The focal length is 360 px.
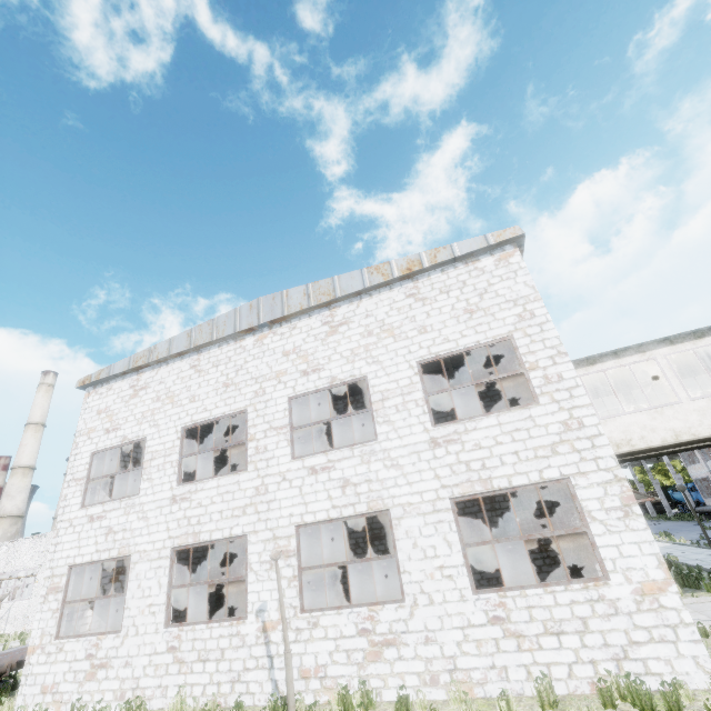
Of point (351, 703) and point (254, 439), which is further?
point (254, 439)

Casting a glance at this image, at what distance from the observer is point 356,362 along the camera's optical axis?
1173cm

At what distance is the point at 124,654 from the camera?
10.5 m

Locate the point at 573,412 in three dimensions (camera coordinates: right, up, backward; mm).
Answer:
(5517, -1446, -8984)

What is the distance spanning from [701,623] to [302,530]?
16.0 m

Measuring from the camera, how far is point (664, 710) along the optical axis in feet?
20.0

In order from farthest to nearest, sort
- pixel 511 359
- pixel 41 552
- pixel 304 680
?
pixel 41 552
pixel 511 359
pixel 304 680

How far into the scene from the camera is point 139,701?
30.0 feet

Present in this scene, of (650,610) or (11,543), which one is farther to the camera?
(11,543)

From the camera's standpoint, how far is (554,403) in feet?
30.2

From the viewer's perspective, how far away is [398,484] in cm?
977

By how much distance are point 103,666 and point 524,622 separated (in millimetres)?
12099

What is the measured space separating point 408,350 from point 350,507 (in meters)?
4.94

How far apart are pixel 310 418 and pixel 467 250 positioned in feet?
46.9

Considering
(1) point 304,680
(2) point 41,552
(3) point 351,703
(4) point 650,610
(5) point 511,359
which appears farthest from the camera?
(2) point 41,552

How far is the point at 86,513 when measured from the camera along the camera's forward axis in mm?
13180

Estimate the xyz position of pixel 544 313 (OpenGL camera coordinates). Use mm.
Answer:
(5445, 1198, -10219)

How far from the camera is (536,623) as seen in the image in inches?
302

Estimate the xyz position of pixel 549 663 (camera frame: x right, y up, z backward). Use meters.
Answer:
(4.01, -6.38, -7.35)

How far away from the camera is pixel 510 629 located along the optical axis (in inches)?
306

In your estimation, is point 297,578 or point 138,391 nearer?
point 297,578

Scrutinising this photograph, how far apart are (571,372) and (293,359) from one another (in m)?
8.56

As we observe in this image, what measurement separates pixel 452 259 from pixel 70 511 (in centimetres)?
1681
